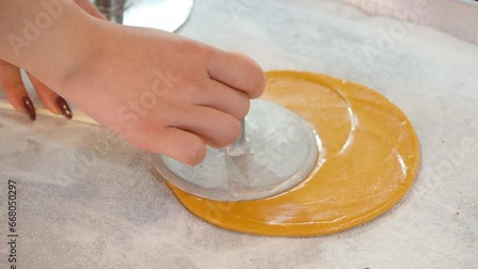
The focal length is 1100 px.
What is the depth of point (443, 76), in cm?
94.7
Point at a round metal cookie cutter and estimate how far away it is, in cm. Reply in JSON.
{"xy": [251, 159], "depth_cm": 84.9}
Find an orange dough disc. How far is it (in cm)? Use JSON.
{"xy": [339, 169], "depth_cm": 84.6}
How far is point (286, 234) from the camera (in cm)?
79.9
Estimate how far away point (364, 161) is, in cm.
85.2
